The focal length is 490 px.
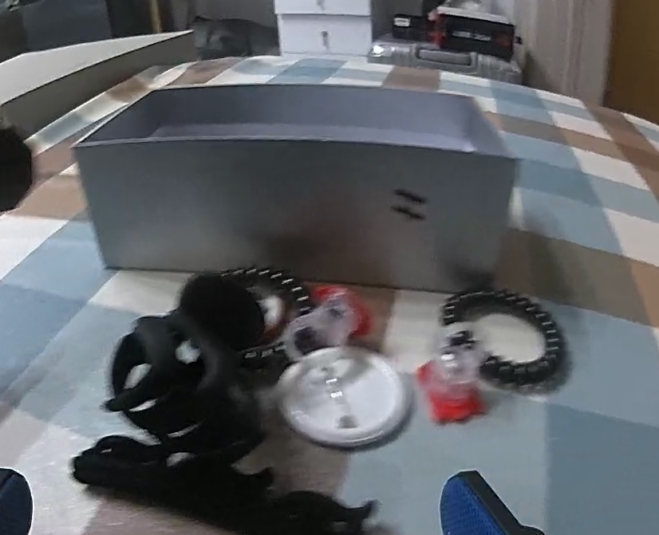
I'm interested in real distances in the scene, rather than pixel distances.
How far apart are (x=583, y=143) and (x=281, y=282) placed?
0.37 metres

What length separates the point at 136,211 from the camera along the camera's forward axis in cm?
20.2

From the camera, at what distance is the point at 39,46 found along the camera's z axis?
1.82 m

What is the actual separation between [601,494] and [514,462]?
1.33 inches

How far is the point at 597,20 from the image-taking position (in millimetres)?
1310

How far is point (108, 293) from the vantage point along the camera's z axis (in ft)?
0.67

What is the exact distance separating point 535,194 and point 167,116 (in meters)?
0.24

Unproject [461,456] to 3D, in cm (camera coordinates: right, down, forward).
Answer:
(4.3, 5.8, 14.3)

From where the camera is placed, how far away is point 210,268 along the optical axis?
0.22m

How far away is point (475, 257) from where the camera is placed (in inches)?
7.90

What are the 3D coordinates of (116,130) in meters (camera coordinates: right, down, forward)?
(-0.104, -0.072, 0.224)

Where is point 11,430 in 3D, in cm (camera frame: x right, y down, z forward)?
(-11.0, 5.5, 13.8)

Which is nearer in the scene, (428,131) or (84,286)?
(84,286)

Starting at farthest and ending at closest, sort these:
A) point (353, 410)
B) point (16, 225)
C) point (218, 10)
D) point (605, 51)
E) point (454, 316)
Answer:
point (218, 10) > point (605, 51) > point (16, 225) > point (454, 316) > point (353, 410)

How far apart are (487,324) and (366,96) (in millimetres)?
145

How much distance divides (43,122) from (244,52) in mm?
1737

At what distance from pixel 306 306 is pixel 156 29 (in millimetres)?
2132

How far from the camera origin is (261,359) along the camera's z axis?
0.17m

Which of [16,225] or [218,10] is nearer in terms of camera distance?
[16,225]

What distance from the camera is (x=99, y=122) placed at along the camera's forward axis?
444mm

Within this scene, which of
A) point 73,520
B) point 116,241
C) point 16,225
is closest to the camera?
point 73,520

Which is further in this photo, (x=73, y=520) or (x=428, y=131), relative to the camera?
(x=428, y=131)

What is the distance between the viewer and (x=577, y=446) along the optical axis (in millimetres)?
147
